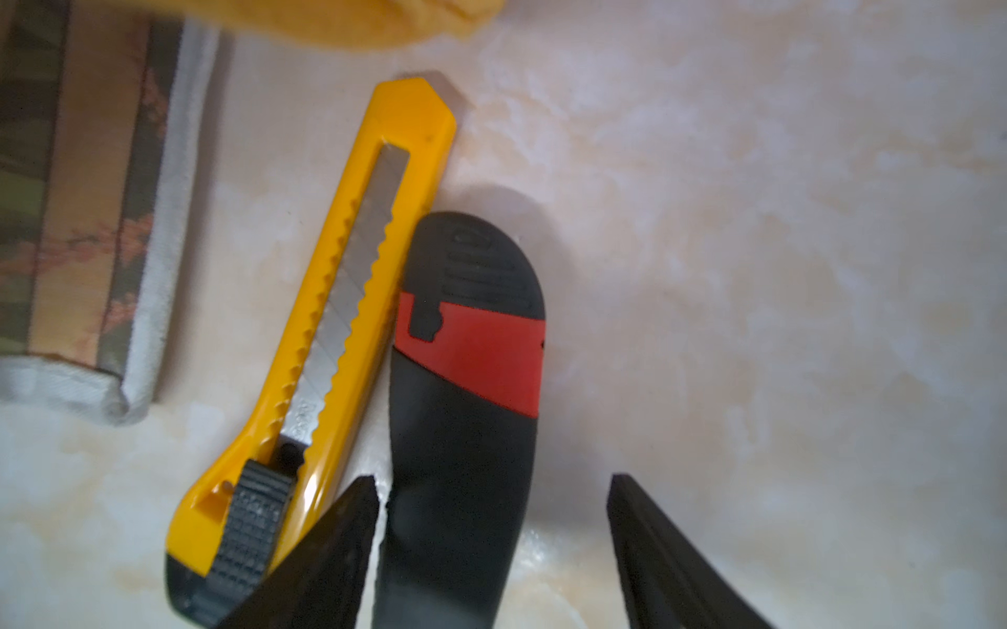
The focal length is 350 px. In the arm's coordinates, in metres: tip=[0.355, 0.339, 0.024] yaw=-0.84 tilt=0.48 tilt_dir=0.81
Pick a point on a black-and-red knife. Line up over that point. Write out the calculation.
Black-and-red knife: at (469, 409)
Spot straight below the gripper: (494, 502)
Gap right in the image ≈ -0.006 m
Gap up in the image ≈ 0.026 m
Image right, in the arm's axes = (cos(yaw), sin(yaw)) = (cos(-0.84), sin(-0.84)) = (0.667, -0.745)
Image up, in the arm's axes = (-sin(yaw), cos(yaw)) = (0.745, 0.667)
Move = gap right × image right + gap up × image up = -0.006 × (0.667, -0.745) + 0.026 × (0.745, 0.667) = (0.015, 0.022) m
New position = tip + move = (0.355, 0.339) + (0.015, 0.022) = (0.370, 0.361) m
Distance to move = √(0.015² + 0.022²) = 0.027 m
Lined up to begin with (within 0.02 m)? 0.027 ≥ 0.02, so no
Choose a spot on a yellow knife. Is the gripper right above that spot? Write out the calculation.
Yellow knife: at (326, 305)
Spot straight below the gripper: (494, 502)
Gap right in the image ≈ -0.047 m
Gap up in the image ≈ 0.049 m
Image right, in the arm's axes = (cos(yaw), sin(yaw)) = (cos(-0.84), sin(-0.84)) = (0.667, -0.745)
Image up, in the arm's axes = (-sin(yaw), cos(yaw)) = (0.745, 0.667)
Move = gap right × image right + gap up × image up = -0.047 × (0.667, -0.745) + 0.049 × (0.745, 0.667) = (0.005, 0.068) m
New position = tip + move = (0.355, 0.339) + (0.005, 0.068) = (0.360, 0.407) m
Distance to move = √(0.005² + 0.068²) = 0.068 m
Lined up (within 0.02 m)? 0.068 ≥ 0.02, so no
